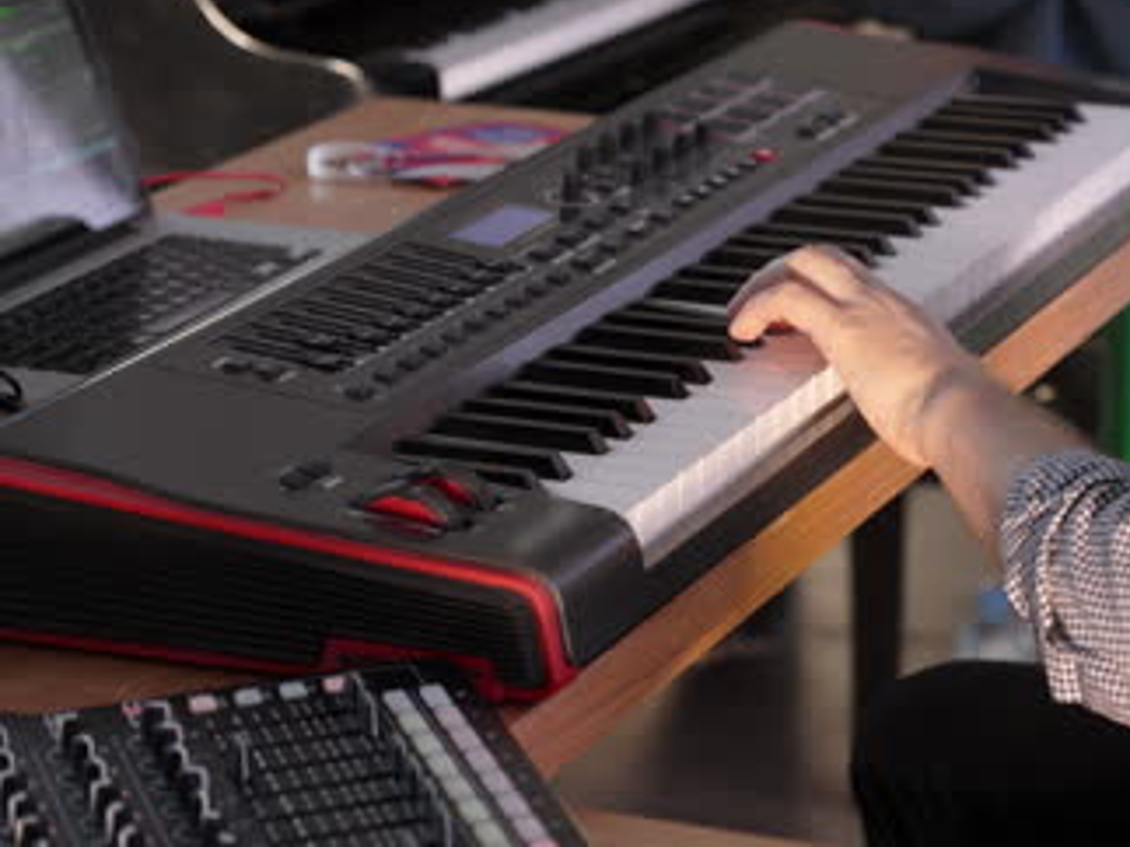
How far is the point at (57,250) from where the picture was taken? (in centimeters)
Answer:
About 231.9 cm from the camera.
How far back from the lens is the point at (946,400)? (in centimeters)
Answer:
Approximately 202.3 cm.
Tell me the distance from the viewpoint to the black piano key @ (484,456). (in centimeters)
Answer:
It's roughly 201.5 cm from the lens.
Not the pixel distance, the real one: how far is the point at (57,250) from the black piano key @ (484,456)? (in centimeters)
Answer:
~41.7 cm
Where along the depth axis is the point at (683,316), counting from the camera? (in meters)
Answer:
Roughly 2.211 m from the viewpoint.
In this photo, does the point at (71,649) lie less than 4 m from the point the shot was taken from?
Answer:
Yes
